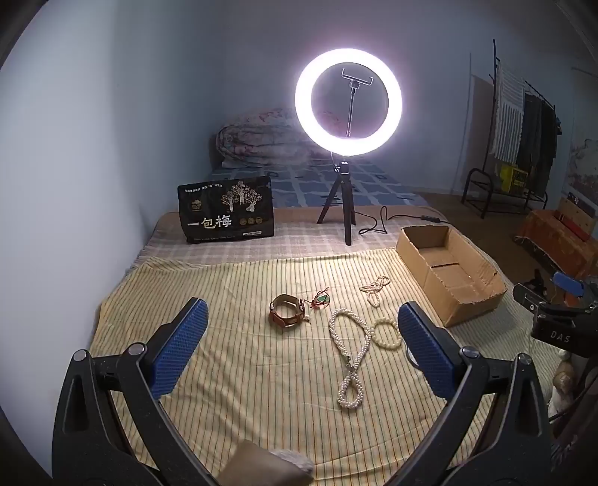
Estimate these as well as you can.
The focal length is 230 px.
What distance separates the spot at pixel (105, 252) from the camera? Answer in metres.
It's roughly 0.352 metres from the lens.

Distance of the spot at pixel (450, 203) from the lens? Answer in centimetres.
It's about 176.0 centimetres away.

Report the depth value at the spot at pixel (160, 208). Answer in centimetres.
Depth: 62.4 centimetres.

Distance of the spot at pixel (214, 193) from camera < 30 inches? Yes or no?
Yes.

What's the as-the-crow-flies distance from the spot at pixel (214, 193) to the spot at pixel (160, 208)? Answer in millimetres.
About 255 millimetres.

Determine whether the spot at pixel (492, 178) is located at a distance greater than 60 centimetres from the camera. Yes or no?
Yes.

